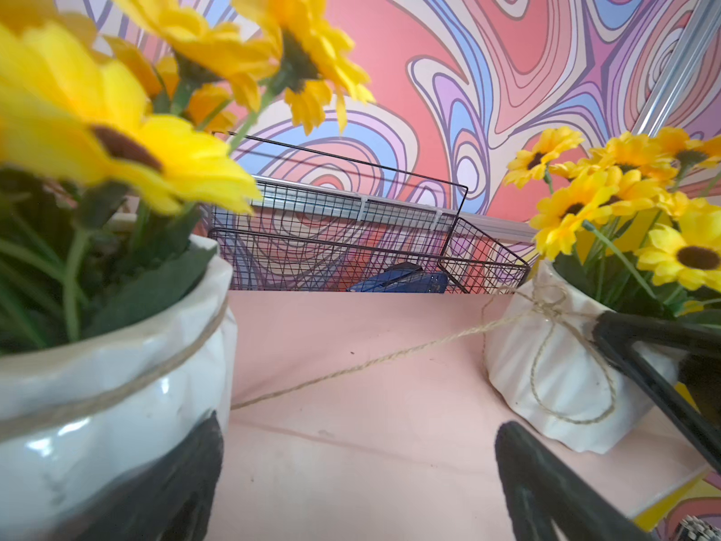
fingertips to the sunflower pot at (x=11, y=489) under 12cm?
yes

